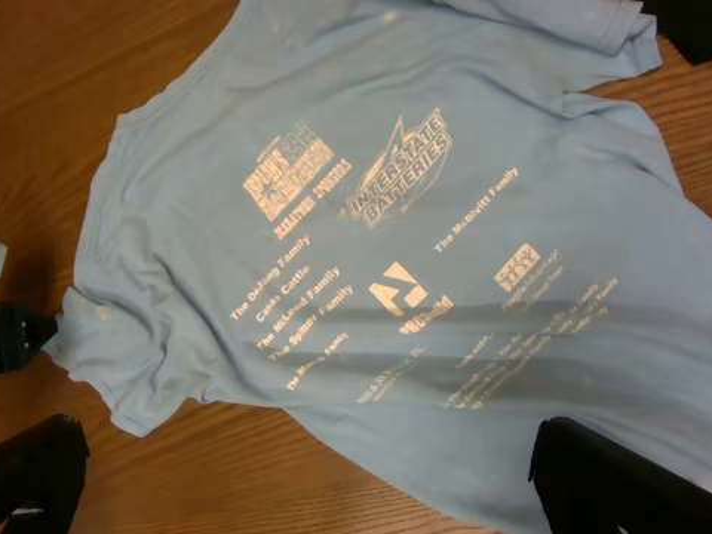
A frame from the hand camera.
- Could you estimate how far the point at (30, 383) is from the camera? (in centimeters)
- 51.3 cm.
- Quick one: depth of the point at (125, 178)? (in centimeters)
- 49.3 cm.
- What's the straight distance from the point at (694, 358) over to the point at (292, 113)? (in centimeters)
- 39.8 cm.
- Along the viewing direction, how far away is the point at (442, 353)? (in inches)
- 17.1 in.
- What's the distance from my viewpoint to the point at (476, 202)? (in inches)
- 17.0 in.
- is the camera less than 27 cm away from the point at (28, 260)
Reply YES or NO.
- NO.
